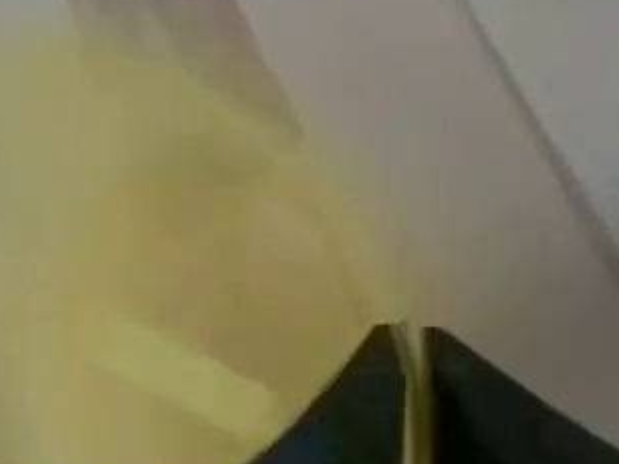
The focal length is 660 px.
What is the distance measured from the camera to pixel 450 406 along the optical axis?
7.6 cm

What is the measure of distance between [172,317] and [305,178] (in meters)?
0.047

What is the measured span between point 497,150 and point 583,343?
38mm

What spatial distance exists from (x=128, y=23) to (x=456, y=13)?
91mm

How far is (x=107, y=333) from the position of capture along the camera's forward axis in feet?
0.551

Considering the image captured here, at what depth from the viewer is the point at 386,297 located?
0.426 feet

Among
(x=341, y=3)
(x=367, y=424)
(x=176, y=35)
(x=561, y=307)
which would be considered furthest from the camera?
(x=176, y=35)

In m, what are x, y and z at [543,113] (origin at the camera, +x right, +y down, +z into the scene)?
(0.042, -0.021, 0.115)

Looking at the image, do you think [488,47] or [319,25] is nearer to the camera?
[488,47]

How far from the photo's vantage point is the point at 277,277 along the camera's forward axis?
5.66 inches

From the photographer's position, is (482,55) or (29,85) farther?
(29,85)

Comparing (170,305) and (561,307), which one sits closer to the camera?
(561,307)

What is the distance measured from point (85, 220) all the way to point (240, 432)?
2.75 inches

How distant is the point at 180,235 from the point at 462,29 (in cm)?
8.0

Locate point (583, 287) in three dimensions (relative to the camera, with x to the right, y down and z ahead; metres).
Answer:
(0.047, 0.010, 0.109)

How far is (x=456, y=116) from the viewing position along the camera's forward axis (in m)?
0.125

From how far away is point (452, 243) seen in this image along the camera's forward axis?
4.84 inches

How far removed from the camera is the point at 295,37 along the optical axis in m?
0.148

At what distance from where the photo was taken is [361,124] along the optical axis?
0.448 feet

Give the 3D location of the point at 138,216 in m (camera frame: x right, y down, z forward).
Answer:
(-0.042, -0.004, 0.167)

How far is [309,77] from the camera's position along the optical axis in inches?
5.73

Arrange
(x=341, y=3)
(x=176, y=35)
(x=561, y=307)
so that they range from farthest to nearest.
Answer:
(x=176, y=35)
(x=341, y=3)
(x=561, y=307)

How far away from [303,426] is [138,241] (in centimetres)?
10.5
